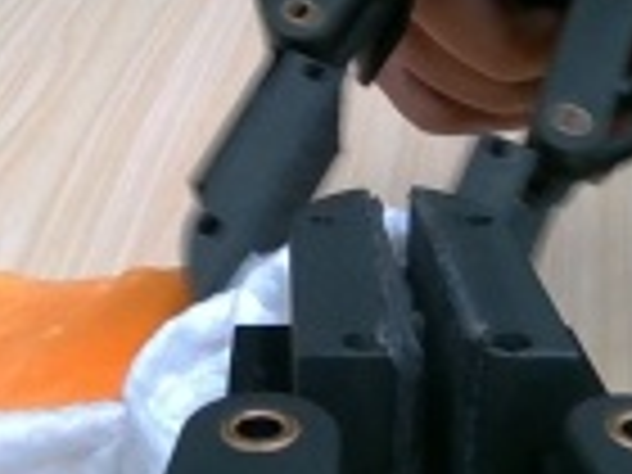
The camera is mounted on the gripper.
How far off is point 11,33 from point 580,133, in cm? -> around 35.3 centimeters
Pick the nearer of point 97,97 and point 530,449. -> point 530,449
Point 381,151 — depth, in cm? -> around 38.0 centimeters
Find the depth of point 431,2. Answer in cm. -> around 19.3 centimeters
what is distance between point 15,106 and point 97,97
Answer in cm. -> around 3.3 centimeters
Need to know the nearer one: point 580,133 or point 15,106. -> point 580,133
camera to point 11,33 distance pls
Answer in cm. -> around 43.4 centimeters
